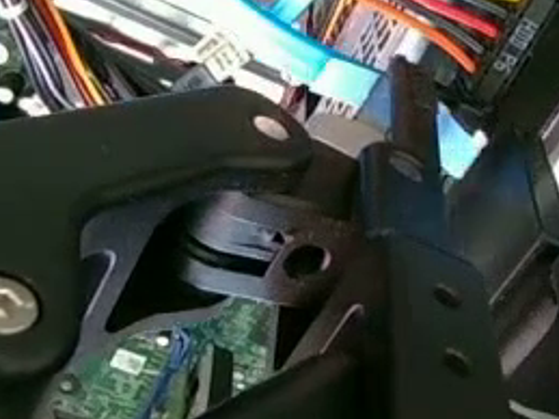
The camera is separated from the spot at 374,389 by 8.0 centimetres.
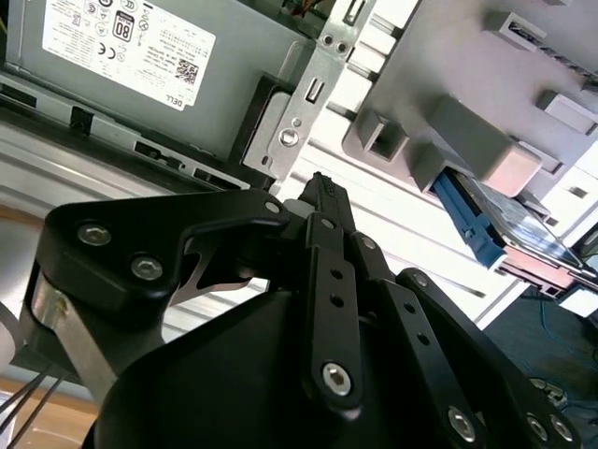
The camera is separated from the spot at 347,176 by 38.4 centimetres.
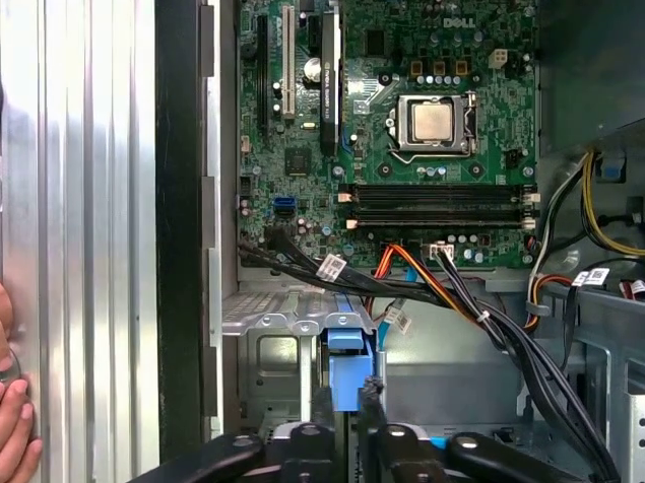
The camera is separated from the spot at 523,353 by 25.8 centimetres.
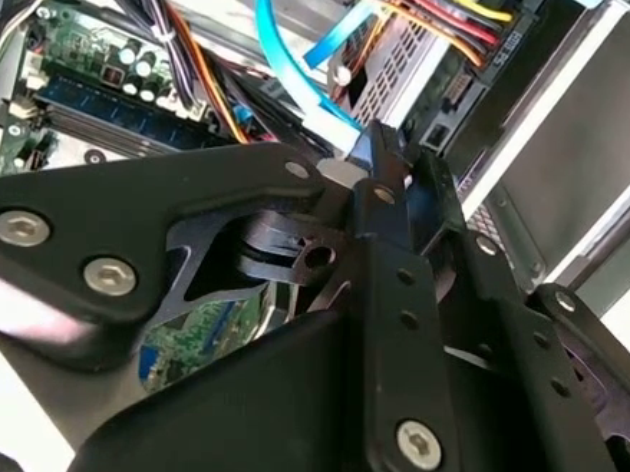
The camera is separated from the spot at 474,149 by 18.7 centimetres.
